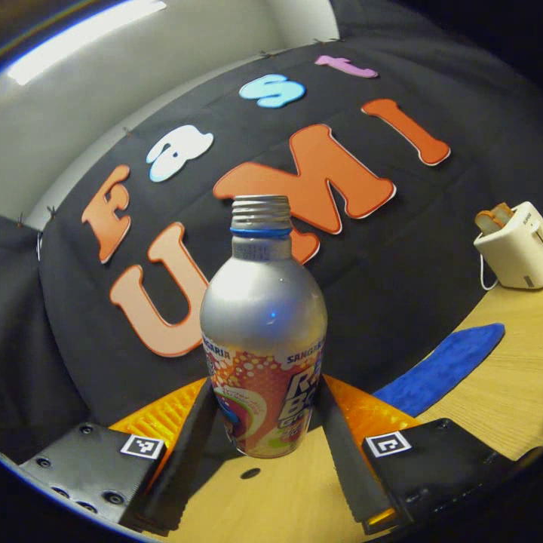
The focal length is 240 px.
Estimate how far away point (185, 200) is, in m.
0.572
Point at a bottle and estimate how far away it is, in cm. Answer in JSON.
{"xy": [262, 311], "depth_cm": 8.9}
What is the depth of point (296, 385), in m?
0.103
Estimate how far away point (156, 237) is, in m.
0.571
